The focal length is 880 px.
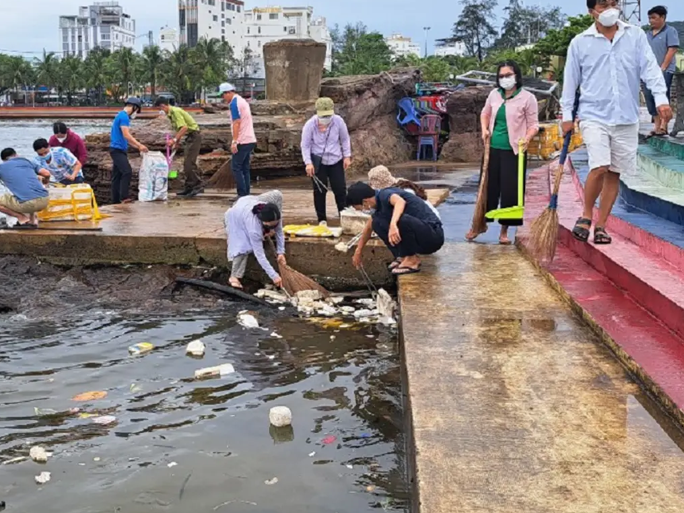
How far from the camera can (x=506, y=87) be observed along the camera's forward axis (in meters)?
7.16

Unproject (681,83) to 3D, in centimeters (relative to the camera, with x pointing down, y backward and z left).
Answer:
(-242, -1281, -466)

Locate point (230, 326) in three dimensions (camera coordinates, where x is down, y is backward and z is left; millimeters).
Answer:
(563, -7041, 892)

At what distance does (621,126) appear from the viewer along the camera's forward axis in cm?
618

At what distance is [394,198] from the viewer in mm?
6940

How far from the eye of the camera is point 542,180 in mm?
12974

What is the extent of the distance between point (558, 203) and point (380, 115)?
377 inches

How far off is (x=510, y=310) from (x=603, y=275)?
3.10 ft

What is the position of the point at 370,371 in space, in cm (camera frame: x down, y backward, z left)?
(74, -585, -18)

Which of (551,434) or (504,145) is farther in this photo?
(504,145)

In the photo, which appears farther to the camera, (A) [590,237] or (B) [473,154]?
(B) [473,154]

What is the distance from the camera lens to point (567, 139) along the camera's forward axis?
21.4 feet

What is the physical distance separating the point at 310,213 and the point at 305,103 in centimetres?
711

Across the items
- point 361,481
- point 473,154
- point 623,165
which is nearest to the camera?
point 361,481

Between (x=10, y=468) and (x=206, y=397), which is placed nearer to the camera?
(x=10, y=468)

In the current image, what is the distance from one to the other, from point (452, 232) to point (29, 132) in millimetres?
56670

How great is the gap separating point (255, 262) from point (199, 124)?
835 cm

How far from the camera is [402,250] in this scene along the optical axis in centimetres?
697

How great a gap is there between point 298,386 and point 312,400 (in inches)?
10.2

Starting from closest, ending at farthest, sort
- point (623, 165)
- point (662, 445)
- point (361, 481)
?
point (662, 445), point (361, 481), point (623, 165)

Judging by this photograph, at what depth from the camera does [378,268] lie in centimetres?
781

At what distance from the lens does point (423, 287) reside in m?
6.24

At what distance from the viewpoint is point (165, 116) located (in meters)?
13.3
